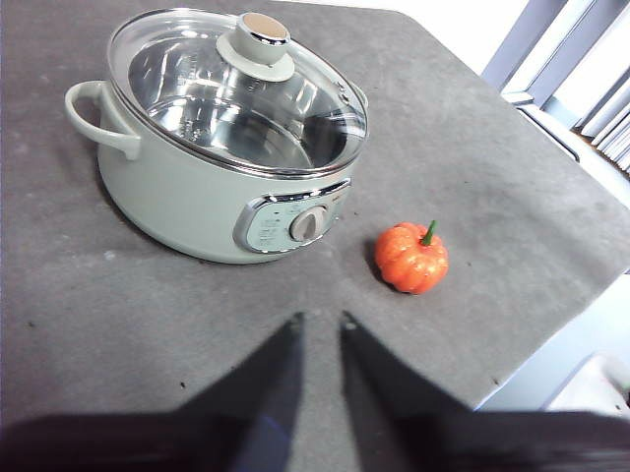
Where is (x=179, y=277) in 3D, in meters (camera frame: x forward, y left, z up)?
(0.416, 0.132, -0.038)

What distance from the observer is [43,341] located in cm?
33.9

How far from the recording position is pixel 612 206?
85.3 cm

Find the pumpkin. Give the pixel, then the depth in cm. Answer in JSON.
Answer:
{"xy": [412, 258], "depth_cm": 48.2}

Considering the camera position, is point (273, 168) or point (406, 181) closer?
point (273, 168)

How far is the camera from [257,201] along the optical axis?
360mm

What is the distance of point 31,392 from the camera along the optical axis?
31.4 cm

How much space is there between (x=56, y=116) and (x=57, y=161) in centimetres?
7.2

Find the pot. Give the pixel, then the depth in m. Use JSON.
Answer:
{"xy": [198, 188], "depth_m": 0.353}

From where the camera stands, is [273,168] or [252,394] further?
[273,168]

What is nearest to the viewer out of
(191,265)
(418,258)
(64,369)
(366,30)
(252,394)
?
(252,394)

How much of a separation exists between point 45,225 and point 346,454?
0.33 m

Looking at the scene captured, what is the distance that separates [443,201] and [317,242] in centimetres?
24.5

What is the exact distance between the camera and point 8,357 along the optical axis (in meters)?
0.32

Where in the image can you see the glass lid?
(241, 88)

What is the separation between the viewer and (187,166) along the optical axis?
1.120ft

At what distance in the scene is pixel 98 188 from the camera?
44.9cm

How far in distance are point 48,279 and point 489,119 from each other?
83.1cm

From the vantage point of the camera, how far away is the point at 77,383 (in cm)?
32.9

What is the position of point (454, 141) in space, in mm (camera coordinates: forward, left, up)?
(795, -234, 170)
